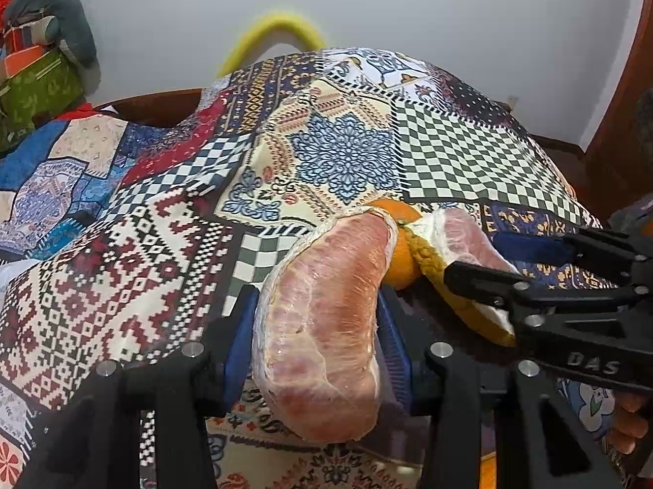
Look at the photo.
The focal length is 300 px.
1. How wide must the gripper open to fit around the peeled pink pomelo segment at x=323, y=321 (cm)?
About 4.2 cm
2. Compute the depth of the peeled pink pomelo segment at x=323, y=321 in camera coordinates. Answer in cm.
About 9.6 cm
